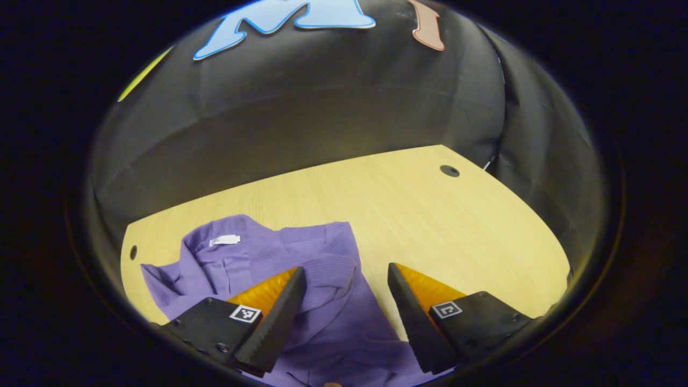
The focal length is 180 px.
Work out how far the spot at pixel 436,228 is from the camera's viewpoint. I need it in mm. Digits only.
254
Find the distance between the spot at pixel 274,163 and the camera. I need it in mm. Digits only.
375
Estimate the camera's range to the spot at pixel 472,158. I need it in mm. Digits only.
624
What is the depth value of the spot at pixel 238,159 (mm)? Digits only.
331
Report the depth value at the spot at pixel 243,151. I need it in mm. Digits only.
323
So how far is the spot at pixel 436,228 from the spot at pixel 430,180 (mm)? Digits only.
157
